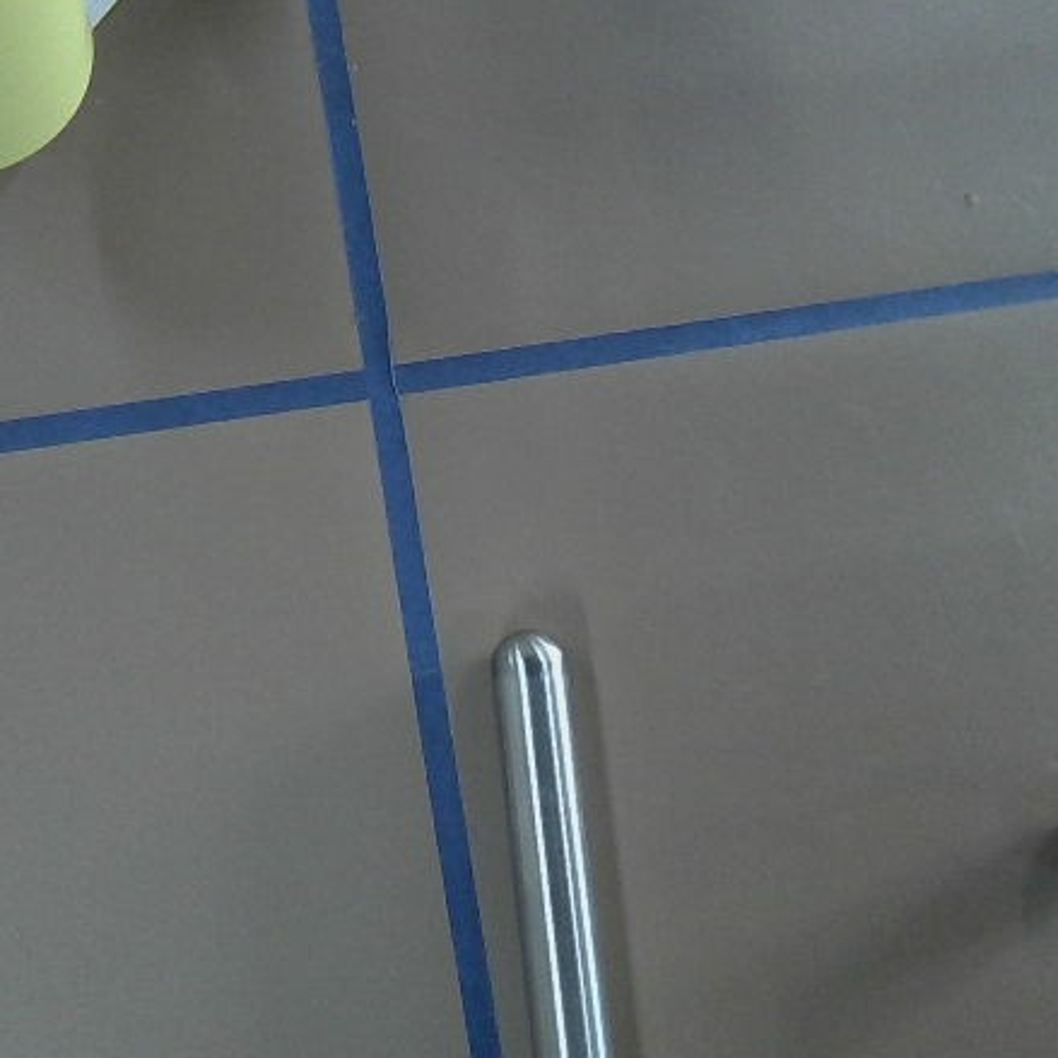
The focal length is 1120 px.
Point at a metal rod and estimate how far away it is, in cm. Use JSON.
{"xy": [569, 1015], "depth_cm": 34.4}
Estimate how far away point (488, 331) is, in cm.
35.6
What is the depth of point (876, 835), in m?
0.365
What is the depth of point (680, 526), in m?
0.361
